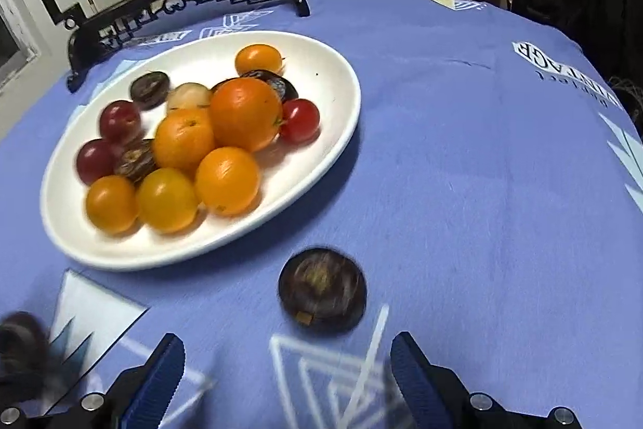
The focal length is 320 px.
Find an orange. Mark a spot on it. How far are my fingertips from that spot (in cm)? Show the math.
Where the fingertips would meet: pixel (291, 340), depth: about 12.9 cm
Orange: pixel (227, 179), depth: about 16.1 cm
Forward = object depth - fingertip depth = 16.1 - 12.9 = 3.2 cm
Right of the fingertips: about -3.3 cm
Down from the fingertips: about -7.4 cm
Distance = sqrt(forward^2 + right^2 + down^2) = sqrt(3.2^2 + (-3.3)^2 + (-7.4)^2) = 8.7 cm
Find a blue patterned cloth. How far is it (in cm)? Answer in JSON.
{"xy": [493, 197], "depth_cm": 16.2}
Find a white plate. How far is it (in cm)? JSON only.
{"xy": [323, 78], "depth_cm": 22.2}
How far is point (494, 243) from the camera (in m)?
0.150
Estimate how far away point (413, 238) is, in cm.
16.1
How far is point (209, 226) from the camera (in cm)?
17.9
